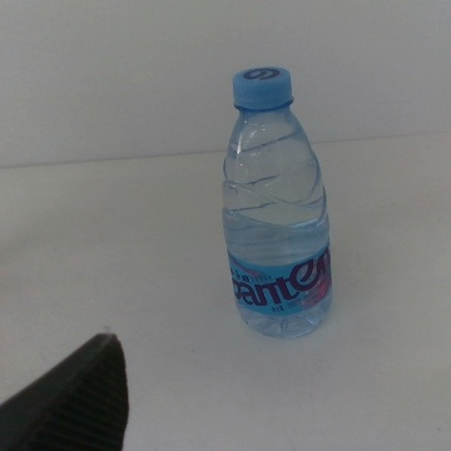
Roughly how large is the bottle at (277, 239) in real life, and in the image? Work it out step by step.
Actual span ≈ 16.5 cm
Edge pixels: (261, 67), (286, 336)
Apparent span = sqrt((286 - 261)^2 + (336 - 67)^2) = 270 px
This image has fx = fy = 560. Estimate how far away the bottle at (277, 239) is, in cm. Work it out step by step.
Distance from the camera = focal length * actual span / apparent span = 560 * 16.5 / 270 = 34.2 cm
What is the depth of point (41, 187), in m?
0.593
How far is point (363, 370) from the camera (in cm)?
33.7
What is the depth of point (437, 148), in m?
0.604
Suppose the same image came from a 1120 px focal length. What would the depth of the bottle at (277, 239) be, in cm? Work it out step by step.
Distance from the camera = focal length * actual span / apparent span = 1120 * 16.5 / 270 = 68.4 cm
